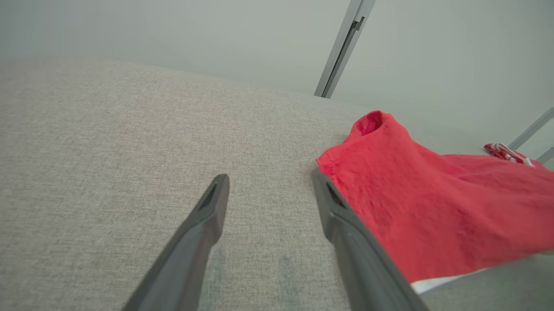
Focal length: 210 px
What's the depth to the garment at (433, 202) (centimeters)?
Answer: 17.3 centimeters.
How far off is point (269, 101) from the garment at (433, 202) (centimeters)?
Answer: 25.0 centimeters.
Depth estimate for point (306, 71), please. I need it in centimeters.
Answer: 67.0 centimeters.
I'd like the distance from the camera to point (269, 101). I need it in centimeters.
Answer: 33.2 centimeters.
